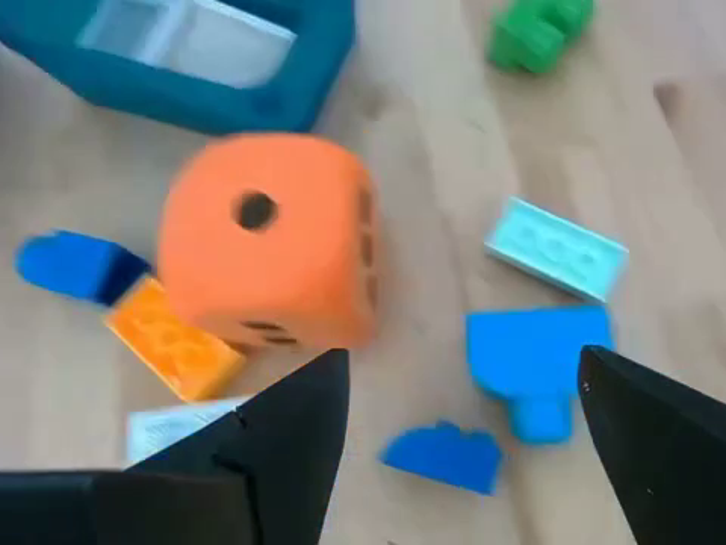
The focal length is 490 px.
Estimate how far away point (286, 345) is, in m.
0.24
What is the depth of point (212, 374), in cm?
23.6
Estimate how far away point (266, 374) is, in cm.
25.4
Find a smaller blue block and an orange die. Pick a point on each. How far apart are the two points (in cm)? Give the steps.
Smaller blue block: at (443, 453), depth ≈ 20.4 cm
Orange die: at (274, 235), depth ≈ 19.0 cm
Gap in the image plane ≈ 11.2 cm
Depth gap = 20.4 − 19.0 = 1.4 cm
Distance = √(gap in the image plane² + depth gap²) = √(11.2² + 1.4²) = 11.3 cm
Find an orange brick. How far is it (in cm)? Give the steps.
Location: (176, 336)
Edge pixels: (121, 298), (225, 388)
Size in pixels = √((225 − 121)² + (388 − 298)²) = 138 px
True size ≈ 7.0 cm
Distance = focal length × true size / size in pixels = 490 × 7.0 / 138 = 24.9 cm
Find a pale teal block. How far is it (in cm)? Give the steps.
Location: (558, 252)
Edge pixels: (496, 223), (616, 277)
Size in pixels = √((616 − 496)² + (277 − 223)²) = 132 px
True size ≈ 6.6 cm
Distance = focal length × true size / size in pixels = 490 × 6.6 / 132 = 24.5 cm
